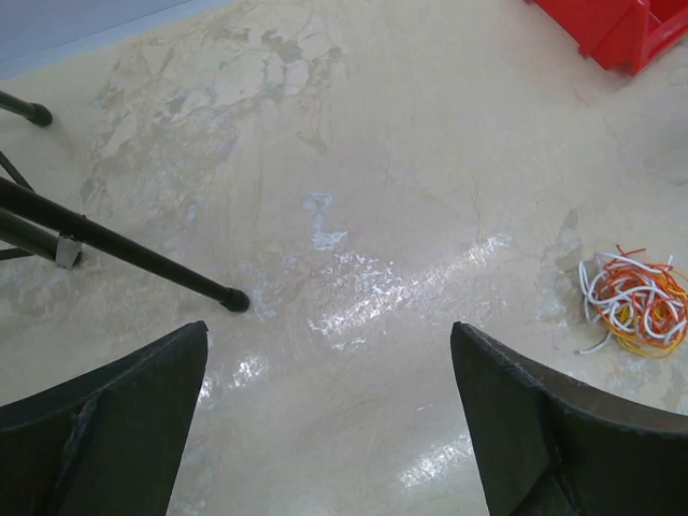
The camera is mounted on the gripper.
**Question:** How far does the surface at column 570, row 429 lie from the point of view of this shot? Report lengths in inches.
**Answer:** 2.8 inches

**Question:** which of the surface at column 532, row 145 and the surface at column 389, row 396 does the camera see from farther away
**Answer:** the surface at column 532, row 145

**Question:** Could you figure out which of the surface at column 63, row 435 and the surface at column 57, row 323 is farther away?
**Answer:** the surface at column 57, row 323

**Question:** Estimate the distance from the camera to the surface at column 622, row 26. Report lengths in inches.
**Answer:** 15.8 inches

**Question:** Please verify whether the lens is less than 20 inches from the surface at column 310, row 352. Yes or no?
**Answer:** yes

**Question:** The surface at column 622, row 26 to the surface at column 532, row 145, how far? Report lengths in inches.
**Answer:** 5.4 inches

